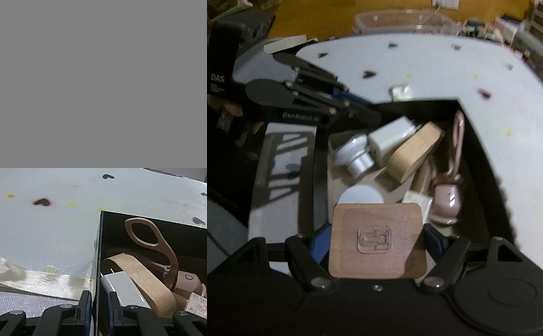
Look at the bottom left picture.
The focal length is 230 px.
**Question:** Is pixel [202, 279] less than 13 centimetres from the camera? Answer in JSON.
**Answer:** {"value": false}

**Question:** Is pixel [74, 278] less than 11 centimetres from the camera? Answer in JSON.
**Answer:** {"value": false}

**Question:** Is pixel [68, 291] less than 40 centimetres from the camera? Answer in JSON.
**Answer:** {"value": true}

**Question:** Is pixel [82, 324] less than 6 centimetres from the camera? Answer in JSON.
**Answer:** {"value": false}

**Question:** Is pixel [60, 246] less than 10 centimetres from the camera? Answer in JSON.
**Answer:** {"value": false}

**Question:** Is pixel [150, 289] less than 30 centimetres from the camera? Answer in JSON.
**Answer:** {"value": true}

